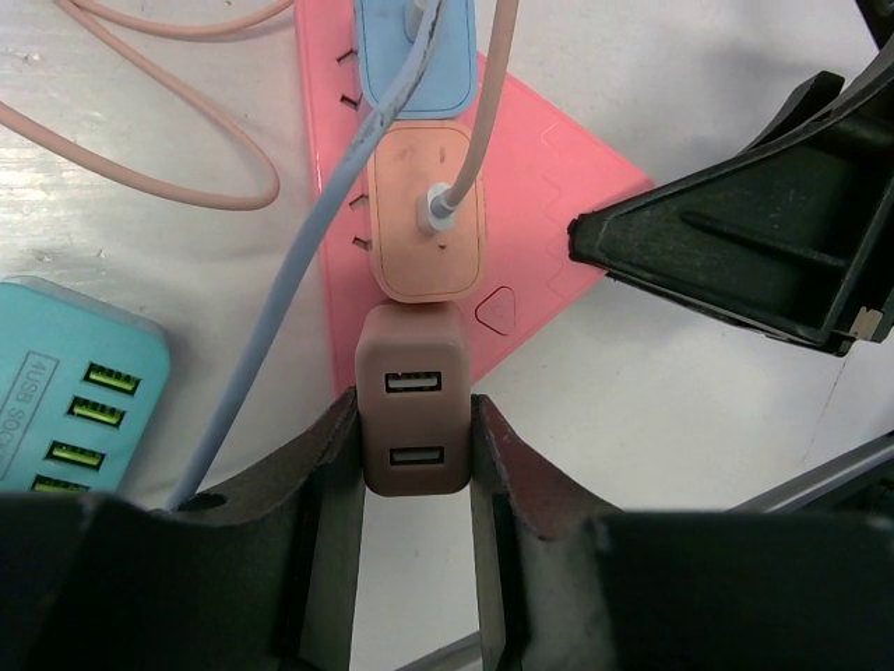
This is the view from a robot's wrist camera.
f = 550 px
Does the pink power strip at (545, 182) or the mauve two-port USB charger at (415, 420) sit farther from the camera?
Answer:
the pink power strip
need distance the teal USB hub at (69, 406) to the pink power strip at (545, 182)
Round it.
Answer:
15 cm
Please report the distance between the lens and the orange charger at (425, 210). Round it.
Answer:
13 cm
